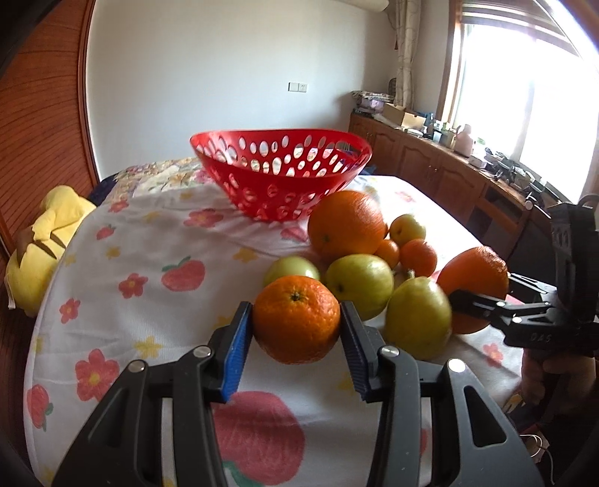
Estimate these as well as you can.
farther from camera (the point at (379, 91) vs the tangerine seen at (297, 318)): The point at (379, 91)
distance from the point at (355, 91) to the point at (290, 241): 226 cm
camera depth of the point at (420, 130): 147 cm
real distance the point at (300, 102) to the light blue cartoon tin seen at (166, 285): Not in frame
